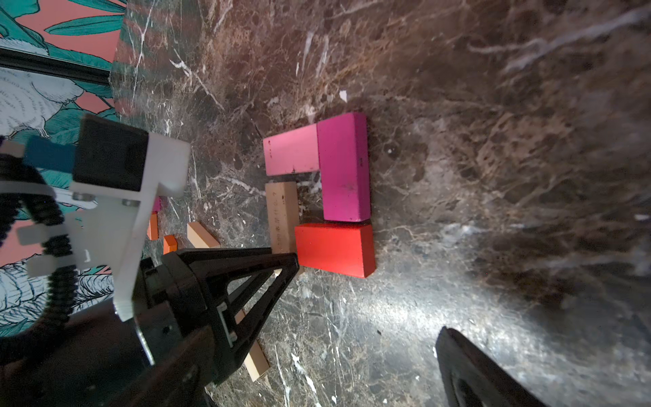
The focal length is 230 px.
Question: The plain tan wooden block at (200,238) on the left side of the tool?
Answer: yep

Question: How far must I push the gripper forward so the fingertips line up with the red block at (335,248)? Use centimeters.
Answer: approximately 6.3 centimeters

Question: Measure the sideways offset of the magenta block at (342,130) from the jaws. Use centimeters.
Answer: 1.1 centimeters to the right

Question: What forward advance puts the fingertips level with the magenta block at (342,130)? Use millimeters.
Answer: approximately 79 millimeters

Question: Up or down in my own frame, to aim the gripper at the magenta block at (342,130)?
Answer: up

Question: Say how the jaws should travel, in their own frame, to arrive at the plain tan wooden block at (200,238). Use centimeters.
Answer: 16.9 centimeters to the left, 8.5 centimeters down, 19.9 centimeters forward

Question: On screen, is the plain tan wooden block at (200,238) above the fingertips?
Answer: yep

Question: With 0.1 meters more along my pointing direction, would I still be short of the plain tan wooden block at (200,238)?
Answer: yep

